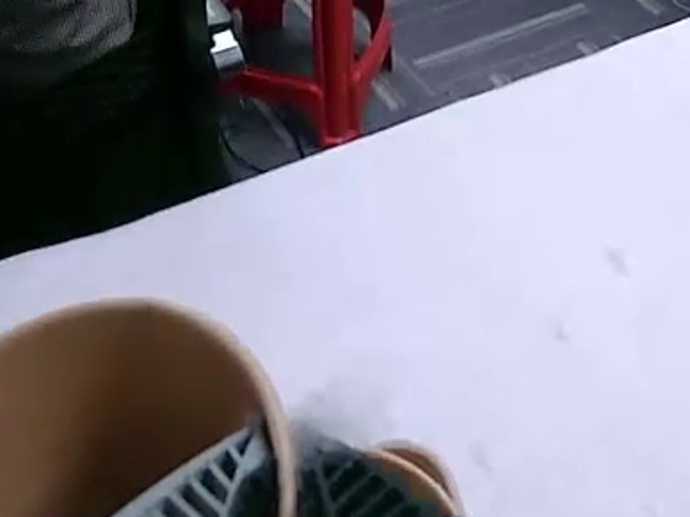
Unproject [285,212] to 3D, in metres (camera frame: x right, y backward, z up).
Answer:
(-0.032, -0.427, 0.024)

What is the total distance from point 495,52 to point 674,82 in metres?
1.09

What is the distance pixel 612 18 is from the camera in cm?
160.5

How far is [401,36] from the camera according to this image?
60.77 inches

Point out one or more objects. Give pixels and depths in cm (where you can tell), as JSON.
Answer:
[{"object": "brown paper cup", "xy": [25, 468]}, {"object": "red stool", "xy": [335, 31], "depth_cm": 111.1}]

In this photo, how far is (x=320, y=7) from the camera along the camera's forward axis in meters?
1.09

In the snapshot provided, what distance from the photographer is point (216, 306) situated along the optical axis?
1.303 ft

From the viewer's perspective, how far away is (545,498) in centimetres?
36.3

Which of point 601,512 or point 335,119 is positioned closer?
point 601,512

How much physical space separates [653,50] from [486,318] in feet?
0.72

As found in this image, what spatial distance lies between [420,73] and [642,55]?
1022mm

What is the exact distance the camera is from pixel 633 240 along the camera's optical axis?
17.13 inches

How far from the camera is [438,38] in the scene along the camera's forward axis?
5.075 ft

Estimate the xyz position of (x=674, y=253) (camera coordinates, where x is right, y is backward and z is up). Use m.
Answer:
(0.172, -0.433, 0.003)

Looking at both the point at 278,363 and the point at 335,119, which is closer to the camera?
the point at 278,363

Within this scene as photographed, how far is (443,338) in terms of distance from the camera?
0.40m

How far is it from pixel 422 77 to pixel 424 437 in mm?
1202
